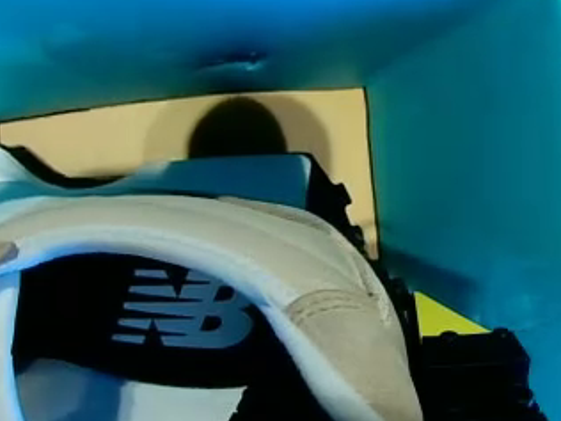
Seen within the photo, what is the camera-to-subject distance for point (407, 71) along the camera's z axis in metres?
0.143

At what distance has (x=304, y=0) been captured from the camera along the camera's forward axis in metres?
0.086

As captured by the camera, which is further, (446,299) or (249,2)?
(446,299)

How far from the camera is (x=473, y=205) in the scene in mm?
115

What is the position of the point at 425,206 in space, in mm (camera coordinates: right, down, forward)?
(60, -1, 148)

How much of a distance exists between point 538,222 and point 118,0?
0.126m

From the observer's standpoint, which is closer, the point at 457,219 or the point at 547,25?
the point at 547,25

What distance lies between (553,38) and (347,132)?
0.130 meters

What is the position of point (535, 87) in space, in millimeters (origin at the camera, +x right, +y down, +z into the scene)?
(66, -32, 78)

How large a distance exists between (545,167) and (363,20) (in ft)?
0.228

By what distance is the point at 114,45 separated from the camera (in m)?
0.101

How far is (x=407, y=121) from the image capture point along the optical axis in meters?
0.152

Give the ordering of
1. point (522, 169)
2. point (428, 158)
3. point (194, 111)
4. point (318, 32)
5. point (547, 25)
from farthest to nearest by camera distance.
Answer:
point (194, 111), point (428, 158), point (318, 32), point (522, 169), point (547, 25)

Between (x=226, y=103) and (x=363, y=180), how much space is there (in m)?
0.083

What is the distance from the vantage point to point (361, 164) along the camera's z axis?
19.7cm

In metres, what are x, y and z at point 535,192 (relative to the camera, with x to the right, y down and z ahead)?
(0.070, -0.003, 0.086)

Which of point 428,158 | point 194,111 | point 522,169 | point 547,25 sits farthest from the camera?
point 194,111

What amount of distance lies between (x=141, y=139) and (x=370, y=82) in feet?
0.394

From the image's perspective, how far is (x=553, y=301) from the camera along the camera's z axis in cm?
8.4

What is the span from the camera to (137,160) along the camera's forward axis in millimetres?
177

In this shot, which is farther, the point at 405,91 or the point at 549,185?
the point at 405,91

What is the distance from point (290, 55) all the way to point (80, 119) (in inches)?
4.57

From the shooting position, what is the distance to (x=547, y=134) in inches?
3.06
